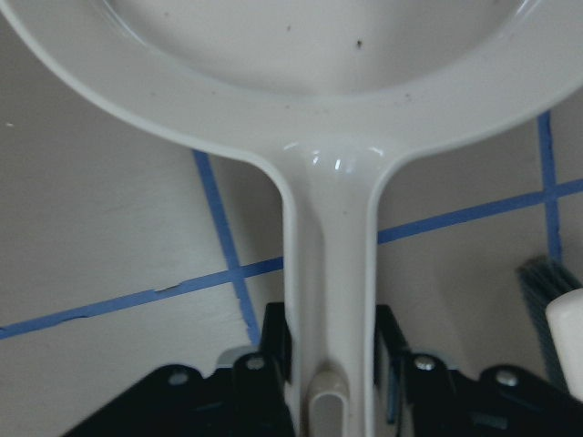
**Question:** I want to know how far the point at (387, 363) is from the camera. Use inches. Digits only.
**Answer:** 4.6

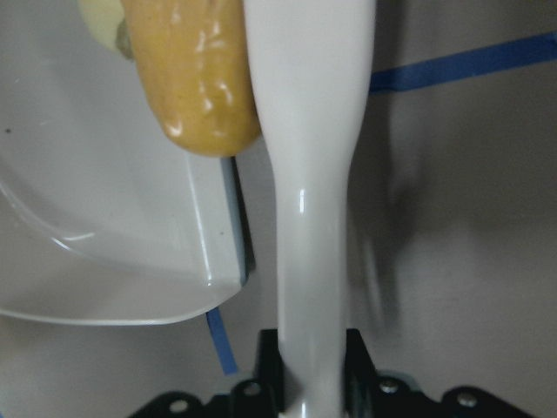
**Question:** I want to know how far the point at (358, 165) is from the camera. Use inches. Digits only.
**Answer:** 7.2

